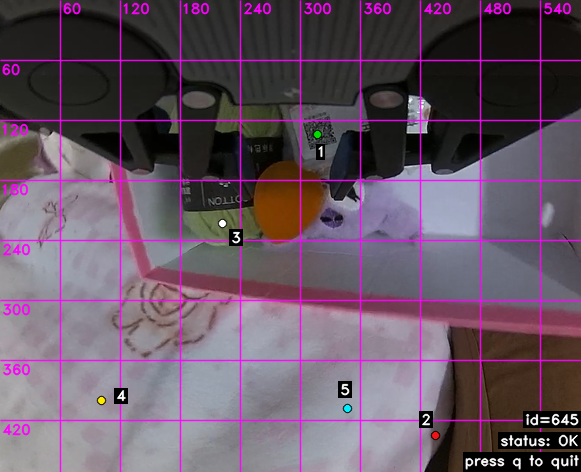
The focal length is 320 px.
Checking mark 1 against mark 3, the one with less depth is mark 1.
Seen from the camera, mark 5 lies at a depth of 149 mm.
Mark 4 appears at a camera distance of 160 mm.
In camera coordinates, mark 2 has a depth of 154 mm.
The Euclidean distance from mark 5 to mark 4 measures 154 mm.
